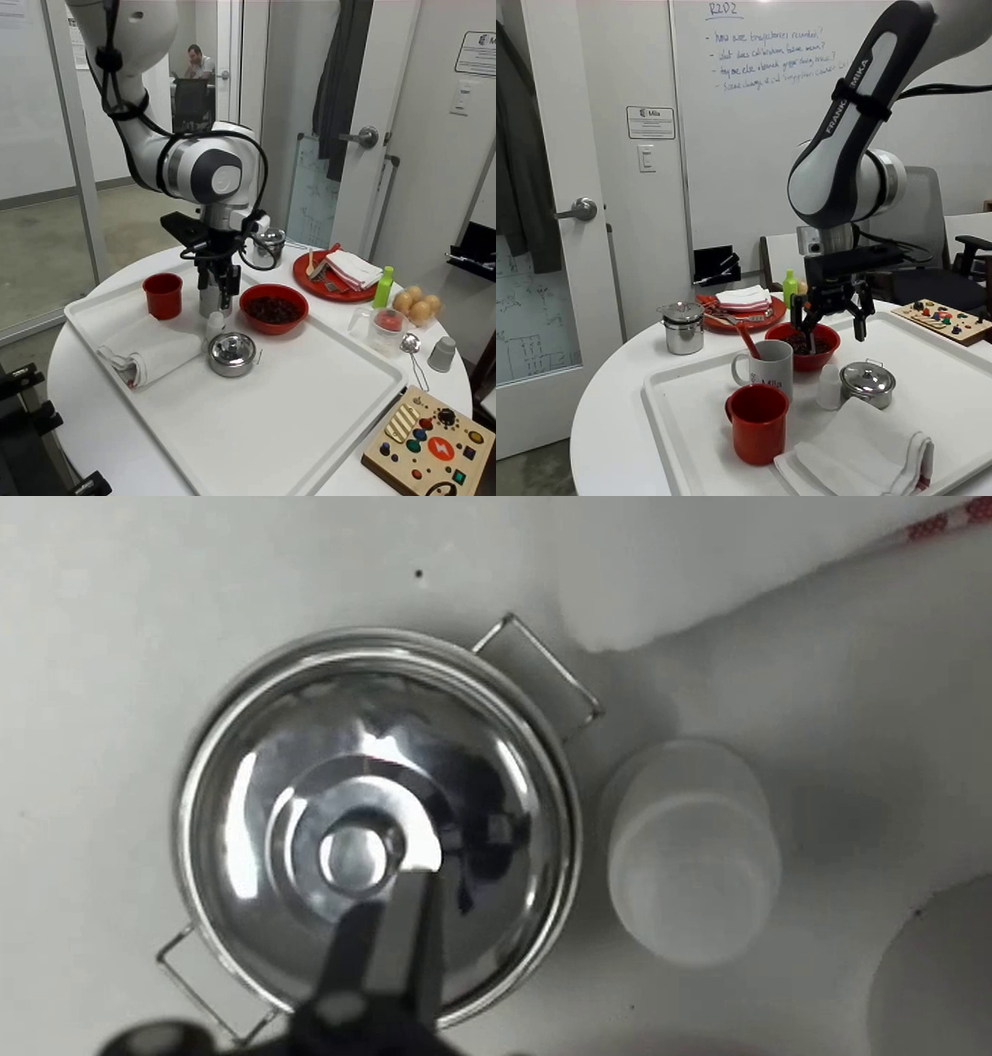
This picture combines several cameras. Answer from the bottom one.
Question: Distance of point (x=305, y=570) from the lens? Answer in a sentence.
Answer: The distance between the lens and point (x=305, y=570) is 0.276 m.

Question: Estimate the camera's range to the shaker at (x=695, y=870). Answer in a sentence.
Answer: The camera is separated from the shaker at (x=695, y=870) by 0.210 m.

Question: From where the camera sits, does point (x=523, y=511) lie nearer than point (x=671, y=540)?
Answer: no

